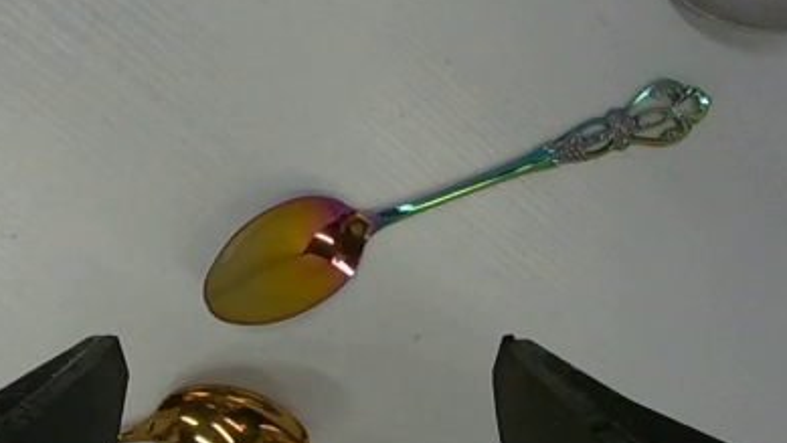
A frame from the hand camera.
(1) Does aligning the hand with the gold spoon @ (223, 429) involve moving right?
Solution: No.
